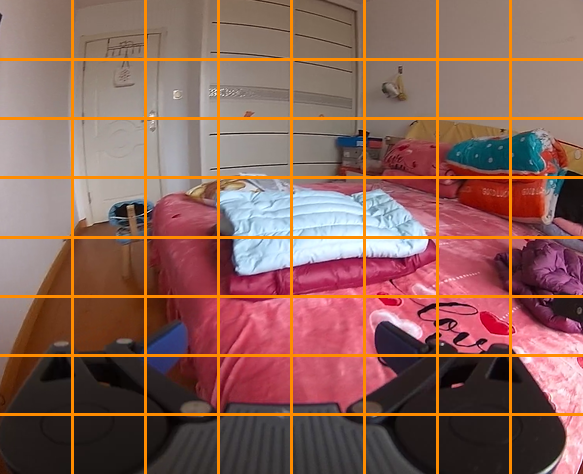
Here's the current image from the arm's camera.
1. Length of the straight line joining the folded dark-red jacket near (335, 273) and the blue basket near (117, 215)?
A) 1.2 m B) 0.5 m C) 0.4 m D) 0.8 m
A
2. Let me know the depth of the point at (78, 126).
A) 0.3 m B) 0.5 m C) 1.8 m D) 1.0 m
C
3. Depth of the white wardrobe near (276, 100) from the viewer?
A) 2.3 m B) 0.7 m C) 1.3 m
A
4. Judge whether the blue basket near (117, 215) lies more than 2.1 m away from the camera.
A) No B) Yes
A
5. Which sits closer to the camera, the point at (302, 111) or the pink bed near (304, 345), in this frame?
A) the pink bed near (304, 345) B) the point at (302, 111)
A
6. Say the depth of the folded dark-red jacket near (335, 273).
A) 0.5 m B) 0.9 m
A
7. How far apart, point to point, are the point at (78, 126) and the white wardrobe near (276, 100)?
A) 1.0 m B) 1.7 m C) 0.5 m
B
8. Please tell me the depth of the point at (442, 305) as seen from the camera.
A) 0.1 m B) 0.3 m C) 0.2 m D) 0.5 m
D
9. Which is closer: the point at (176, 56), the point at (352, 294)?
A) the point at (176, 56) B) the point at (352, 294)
B
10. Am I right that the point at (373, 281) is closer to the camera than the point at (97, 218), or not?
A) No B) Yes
B
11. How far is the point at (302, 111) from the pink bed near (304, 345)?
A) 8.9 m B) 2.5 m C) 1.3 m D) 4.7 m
B
